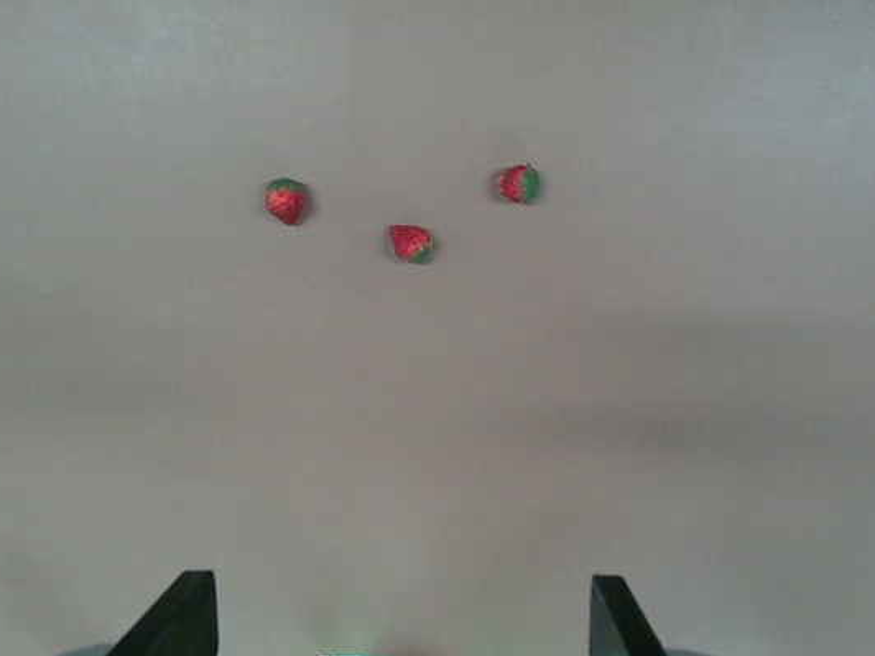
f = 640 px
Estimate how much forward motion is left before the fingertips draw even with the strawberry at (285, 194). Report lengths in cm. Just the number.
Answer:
38.4
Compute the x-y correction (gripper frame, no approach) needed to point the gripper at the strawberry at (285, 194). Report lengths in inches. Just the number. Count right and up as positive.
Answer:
-4.9, 6.0
